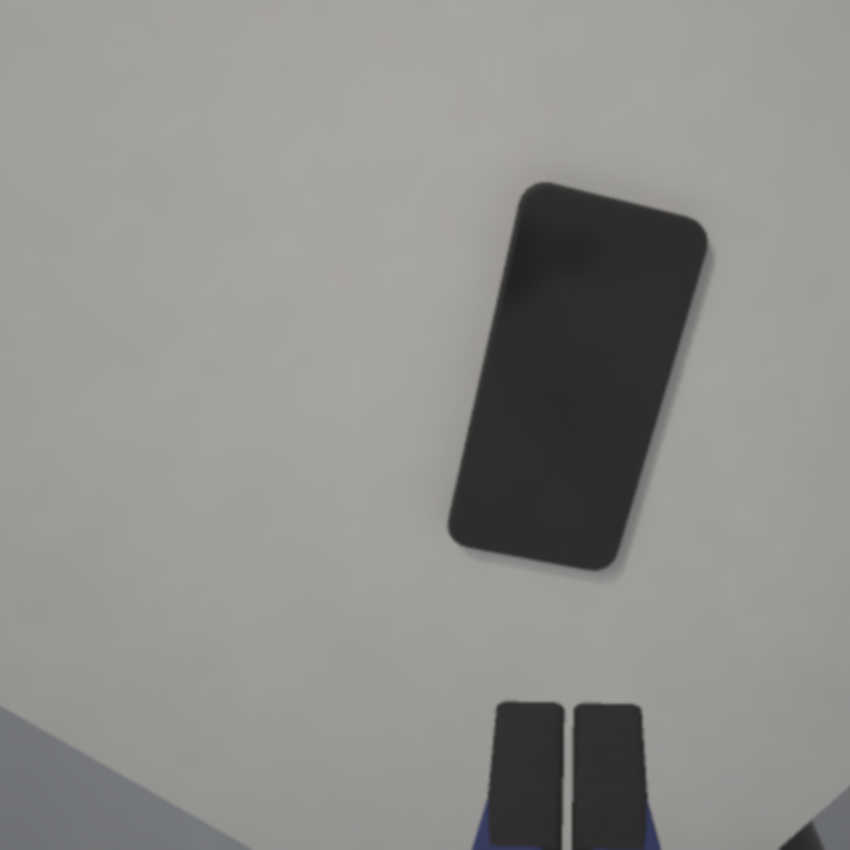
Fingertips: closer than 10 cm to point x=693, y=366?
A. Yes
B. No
B
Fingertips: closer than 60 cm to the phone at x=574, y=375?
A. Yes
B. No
A
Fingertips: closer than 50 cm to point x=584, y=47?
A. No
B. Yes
B
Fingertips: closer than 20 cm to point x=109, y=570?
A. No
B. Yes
A
